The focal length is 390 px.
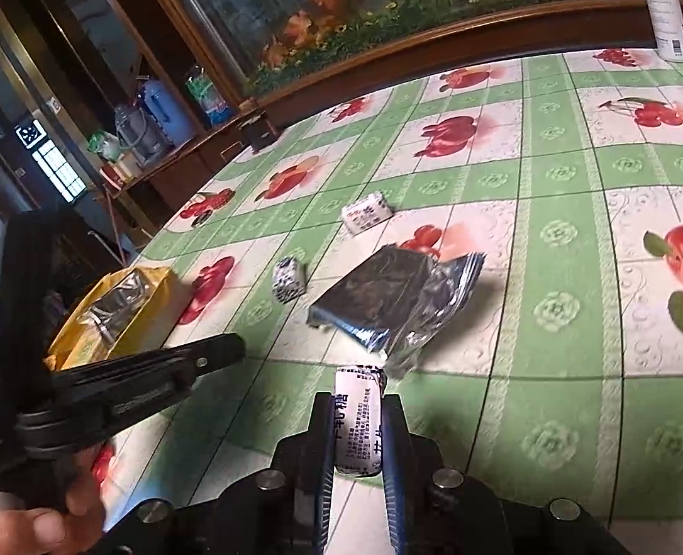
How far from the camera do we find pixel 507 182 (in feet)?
0.84

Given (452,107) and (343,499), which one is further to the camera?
(452,107)

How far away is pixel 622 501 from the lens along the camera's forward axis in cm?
9.1

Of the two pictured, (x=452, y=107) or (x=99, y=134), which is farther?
(x=99, y=134)

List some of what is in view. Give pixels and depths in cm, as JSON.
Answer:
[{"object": "yellow bag", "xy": [123, 305], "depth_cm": 31.6}, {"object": "white candy pack", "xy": [358, 421], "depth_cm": 11.1}]

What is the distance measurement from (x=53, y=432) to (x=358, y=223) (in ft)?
0.77

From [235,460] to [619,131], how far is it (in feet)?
1.17

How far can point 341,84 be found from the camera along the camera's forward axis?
4.022 feet

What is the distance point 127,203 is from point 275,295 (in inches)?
85.64

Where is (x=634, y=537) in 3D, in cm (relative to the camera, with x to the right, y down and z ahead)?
(9.9, 8.5, 7.9)

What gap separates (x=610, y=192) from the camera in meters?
0.20

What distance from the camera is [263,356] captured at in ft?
0.80

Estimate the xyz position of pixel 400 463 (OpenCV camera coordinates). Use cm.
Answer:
(1.4, 4.3, 8.3)

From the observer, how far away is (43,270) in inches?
4.76

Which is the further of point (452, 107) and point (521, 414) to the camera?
point (452, 107)

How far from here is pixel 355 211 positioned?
28.1cm

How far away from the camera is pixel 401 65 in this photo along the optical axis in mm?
1104

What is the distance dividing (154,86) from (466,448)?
6.102 ft
